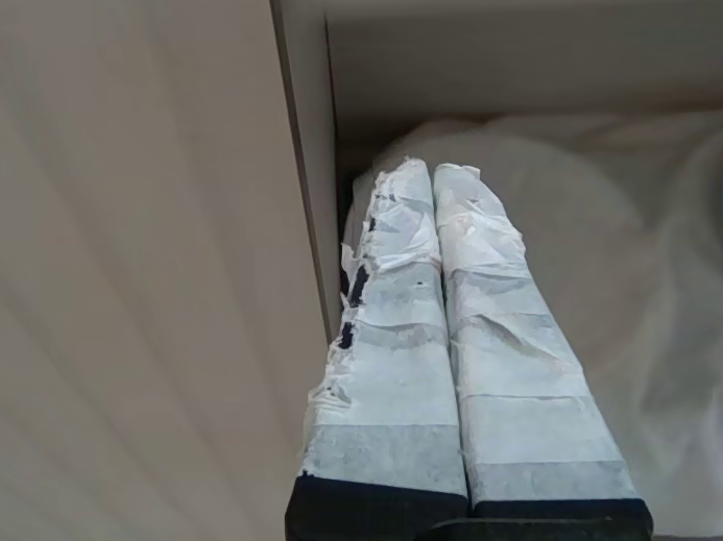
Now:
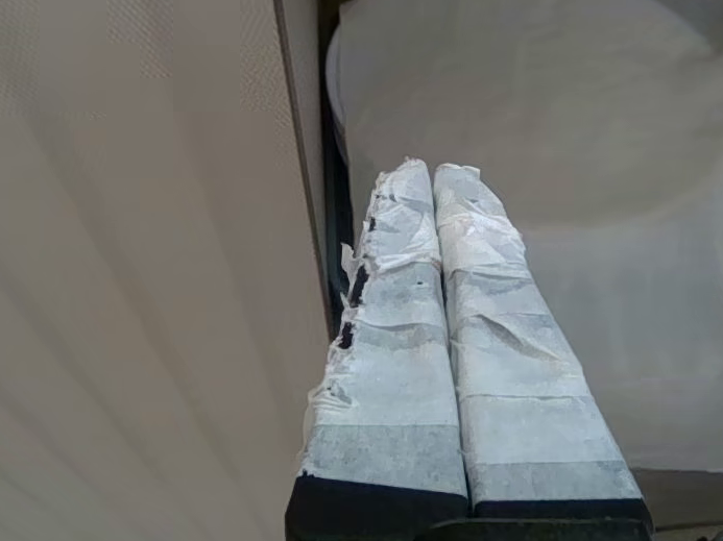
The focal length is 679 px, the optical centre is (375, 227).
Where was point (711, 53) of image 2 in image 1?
[642, 226]
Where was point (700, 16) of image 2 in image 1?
[639, 181]
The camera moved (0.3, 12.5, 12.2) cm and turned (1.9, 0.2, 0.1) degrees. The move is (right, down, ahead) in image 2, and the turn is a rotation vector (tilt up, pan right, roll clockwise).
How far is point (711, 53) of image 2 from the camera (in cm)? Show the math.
In image 1: (642, 226)
Lens distortion: small
Without the rotation = (642, 226) rotated by (-1.9, -0.2, -0.1) degrees = (639, 248)
Parallax in y = 248 - 53 = 195 px
Pixels from centre = 248 - 227 = 21 px
Depth = (focal length * move down - pixels from centre * move ahead) / parallax = (679 * 12.5 - 21 * 12.2) / 195 = (8487.5 - 256.2) / 195 = 8231.3 / 195 = 42.2 cm
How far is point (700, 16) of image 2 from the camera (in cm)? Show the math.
In image 1: (639, 181)
Lens distortion: small
Without the rotation = (639, 181) rotated by (-1.9, -0.2, -0.1) degrees = (636, 203)
Parallax in y = 203 - 16 = 187 px
Pixels from centre = 203 - 227 = -24 px
Depth = (focal length * move down - pixels from centre * move ahead) / parallax = (679 * 12.5 - (-24) * 12.2) / 187 = (8487.5 - (-292.8)) / 187 = 8780.3 / 187 = 47.0 cm
